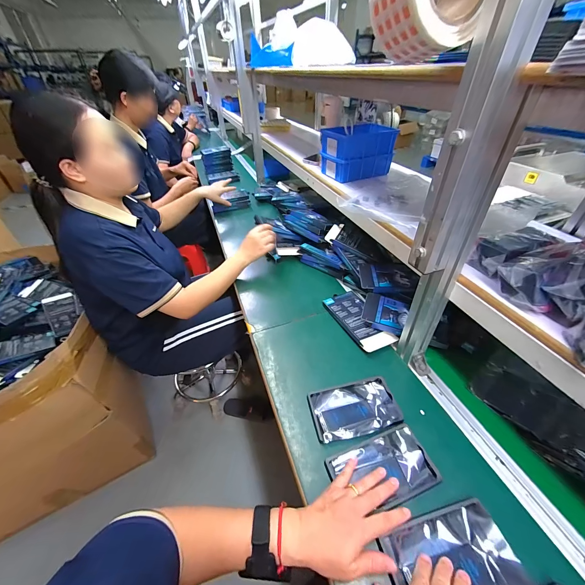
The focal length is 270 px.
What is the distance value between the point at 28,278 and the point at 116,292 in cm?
69.5

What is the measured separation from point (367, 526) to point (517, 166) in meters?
2.029

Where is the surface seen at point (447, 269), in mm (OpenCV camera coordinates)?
(245, -36, 420)

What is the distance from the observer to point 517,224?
51.3 cm

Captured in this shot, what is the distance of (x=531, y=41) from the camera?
248 millimetres

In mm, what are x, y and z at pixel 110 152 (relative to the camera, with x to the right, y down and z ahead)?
(-423, -325, 615)

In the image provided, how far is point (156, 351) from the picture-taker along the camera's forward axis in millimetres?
854

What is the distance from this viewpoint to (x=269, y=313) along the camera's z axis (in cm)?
70.6

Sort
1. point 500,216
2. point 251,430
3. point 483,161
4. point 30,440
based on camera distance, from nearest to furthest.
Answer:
point 483,161 < point 500,216 < point 30,440 < point 251,430

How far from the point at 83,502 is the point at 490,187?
1511 mm

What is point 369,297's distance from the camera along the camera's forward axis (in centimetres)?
66.1

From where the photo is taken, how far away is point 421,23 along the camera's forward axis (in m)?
0.263

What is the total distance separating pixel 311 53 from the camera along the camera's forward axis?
0.894 metres

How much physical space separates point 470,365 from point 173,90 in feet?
7.127

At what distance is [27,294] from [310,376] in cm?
116.6

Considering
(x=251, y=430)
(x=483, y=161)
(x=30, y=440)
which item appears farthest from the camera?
(x=251, y=430)

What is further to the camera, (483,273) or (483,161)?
(483,273)

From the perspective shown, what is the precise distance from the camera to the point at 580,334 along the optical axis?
315 mm

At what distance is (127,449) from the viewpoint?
3.037 feet

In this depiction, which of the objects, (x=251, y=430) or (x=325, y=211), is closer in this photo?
(x=325, y=211)

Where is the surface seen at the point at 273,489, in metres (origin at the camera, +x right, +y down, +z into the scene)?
(-0.072, 0.730, 0.982)

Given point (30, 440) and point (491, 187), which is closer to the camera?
point (491, 187)

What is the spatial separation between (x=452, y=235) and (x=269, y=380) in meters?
0.420
